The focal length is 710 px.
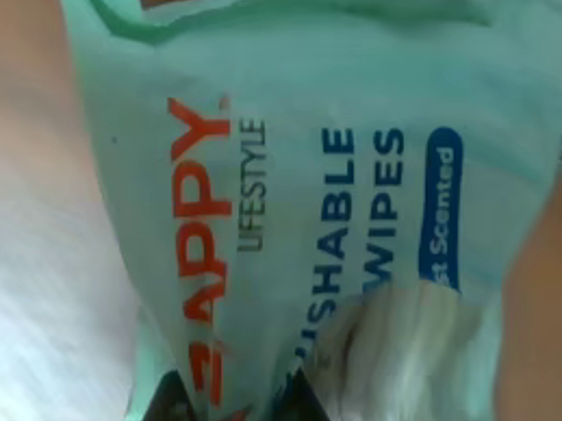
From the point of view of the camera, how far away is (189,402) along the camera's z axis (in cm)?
8.4

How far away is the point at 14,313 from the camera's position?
14.0cm

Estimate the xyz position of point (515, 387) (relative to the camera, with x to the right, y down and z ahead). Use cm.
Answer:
(5.1, 3.8, 16.1)

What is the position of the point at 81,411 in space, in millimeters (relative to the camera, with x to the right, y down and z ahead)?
(-42, 42, 148)

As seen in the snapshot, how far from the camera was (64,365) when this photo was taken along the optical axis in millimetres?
145

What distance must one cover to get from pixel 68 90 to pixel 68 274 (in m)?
0.037

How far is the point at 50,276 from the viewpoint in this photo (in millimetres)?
140

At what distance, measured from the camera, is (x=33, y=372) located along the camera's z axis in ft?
0.472

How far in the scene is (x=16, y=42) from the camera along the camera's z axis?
0.128 meters

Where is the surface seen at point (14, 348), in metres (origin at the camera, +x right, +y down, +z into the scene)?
(-0.055, 0.028, 0.142)

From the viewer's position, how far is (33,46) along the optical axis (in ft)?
0.421

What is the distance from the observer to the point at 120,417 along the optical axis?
0.149 meters

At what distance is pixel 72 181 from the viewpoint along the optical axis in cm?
13.6
